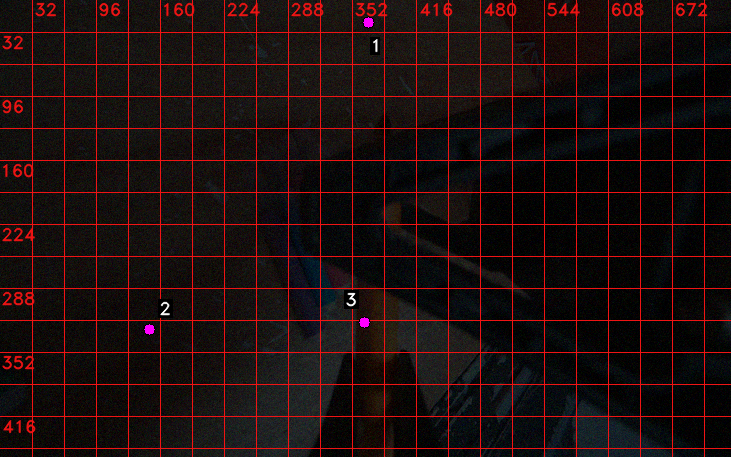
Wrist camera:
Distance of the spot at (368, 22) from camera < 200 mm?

Nope

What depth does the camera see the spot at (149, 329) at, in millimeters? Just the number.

154

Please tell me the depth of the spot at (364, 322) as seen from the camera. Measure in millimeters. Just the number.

84

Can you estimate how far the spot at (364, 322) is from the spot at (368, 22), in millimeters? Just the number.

365

